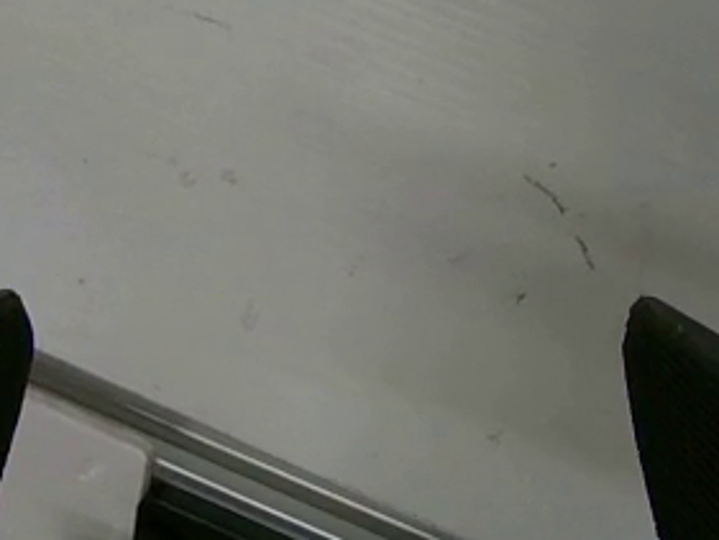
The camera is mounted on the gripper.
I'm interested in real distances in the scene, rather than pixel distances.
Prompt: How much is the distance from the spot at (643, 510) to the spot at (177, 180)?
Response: roughly 7.4 in

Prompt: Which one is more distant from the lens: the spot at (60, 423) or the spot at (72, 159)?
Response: the spot at (60, 423)

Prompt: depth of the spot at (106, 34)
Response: roughly 12.4 in

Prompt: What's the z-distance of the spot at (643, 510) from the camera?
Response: roughly 13.2 in

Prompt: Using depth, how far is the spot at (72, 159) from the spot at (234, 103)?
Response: roughly 2.7 in

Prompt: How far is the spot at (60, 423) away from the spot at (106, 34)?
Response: roughly 6.6 in

